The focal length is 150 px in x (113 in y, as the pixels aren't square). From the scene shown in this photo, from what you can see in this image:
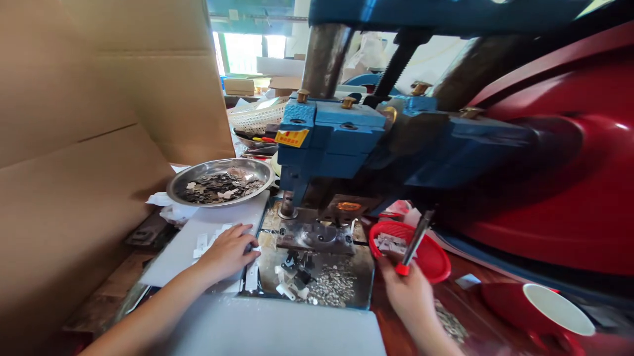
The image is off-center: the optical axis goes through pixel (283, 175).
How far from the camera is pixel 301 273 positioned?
320mm

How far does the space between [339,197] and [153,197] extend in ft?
1.35

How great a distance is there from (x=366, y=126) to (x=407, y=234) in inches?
22.05

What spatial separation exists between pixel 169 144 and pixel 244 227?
0.62m

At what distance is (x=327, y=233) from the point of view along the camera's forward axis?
1.111 ft

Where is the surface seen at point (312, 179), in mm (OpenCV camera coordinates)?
(41, 7, 218)

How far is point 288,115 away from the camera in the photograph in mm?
124

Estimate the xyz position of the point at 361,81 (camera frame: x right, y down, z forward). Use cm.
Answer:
(37.4, -60.1, 73.9)

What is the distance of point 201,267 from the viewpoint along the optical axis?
10.04 inches

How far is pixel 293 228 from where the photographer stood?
15.57 inches

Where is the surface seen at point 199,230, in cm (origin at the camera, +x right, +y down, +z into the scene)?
(-20.9, 18.4, 38.4)

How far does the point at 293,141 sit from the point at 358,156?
0.06 meters

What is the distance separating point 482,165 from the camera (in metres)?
0.12

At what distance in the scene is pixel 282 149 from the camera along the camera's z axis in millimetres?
132

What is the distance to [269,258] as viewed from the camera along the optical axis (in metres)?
0.34

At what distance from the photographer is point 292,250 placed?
36.2 cm
